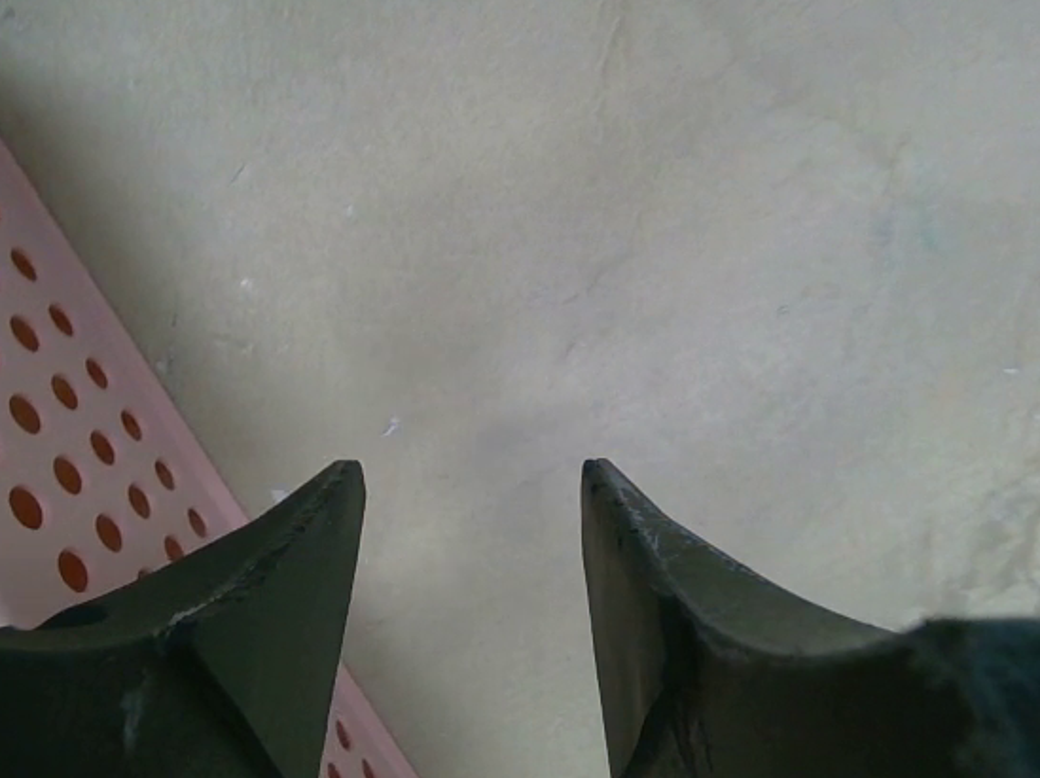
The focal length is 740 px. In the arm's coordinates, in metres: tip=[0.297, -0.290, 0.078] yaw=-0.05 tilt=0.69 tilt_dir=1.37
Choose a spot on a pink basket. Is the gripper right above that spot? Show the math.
Pink basket: at (53, 477)
Going straight down, the gripper lands at: (453, 409)
Error right in the image ≈ -0.080 m
Error up in the image ≈ 0.001 m
Image right, in the arm's axes = (cos(yaw), sin(yaw)) = (cos(-0.05), sin(-0.05)) = (0.999, -0.050)
Image up, in the arm's axes = (-sin(yaw), cos(yaw)) = (0.050, 0.999)
Move = error right × image right + error up × image up = -0.080 × (0.999, -0.050) + 0.001 × (0.050, 0.999) = (-0.080, 0.005) m
Target = tip + move = (0.297, -0.290) + (-0.080, 0.005) = (0.217, -0.285) m
Distance to move = √((-0.080)² + 0.005²) = 0.080 m
Lined up (within 0.02 m)? 0.080 ≥ 0.02, so no
